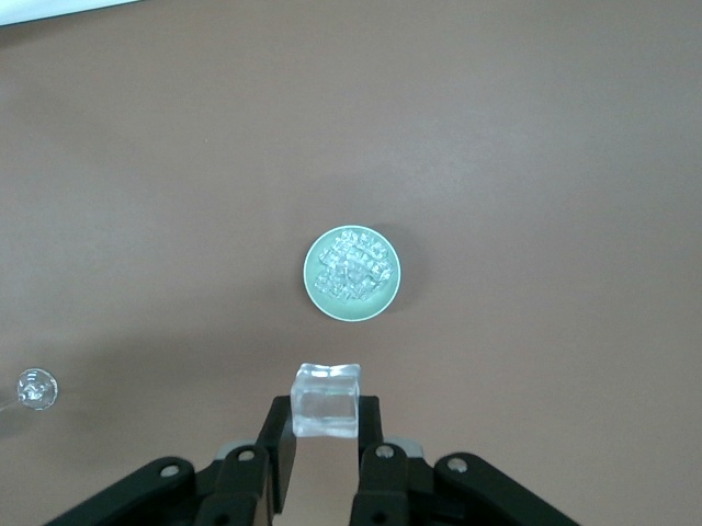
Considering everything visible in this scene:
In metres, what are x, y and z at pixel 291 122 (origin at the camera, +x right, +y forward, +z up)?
(-0.091, 0.621, 0.209)

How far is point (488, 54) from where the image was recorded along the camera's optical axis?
0.595 meters

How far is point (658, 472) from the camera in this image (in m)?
0.649

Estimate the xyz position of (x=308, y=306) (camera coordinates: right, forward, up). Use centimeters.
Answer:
(-6.8, 65.1, -6.4)

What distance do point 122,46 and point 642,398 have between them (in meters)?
0.942

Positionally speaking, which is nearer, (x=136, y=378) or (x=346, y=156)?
(x=346, y=156)

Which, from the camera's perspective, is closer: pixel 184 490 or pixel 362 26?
pixel 184 490

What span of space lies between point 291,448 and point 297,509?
0.646 meters

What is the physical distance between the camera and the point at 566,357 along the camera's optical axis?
637mm

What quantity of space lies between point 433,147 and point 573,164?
0.201m

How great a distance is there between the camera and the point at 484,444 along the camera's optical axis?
2.165 feet

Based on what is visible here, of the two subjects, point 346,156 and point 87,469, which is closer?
point 346,156

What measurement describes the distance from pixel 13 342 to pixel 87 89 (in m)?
0.424

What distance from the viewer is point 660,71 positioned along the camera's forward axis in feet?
1.916

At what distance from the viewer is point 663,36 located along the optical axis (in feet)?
1.900

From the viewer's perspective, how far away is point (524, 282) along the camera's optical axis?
0.628 m

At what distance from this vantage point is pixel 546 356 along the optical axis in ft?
2.095

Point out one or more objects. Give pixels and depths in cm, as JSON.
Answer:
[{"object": "ice cube", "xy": [326, 401], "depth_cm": 15.0}]
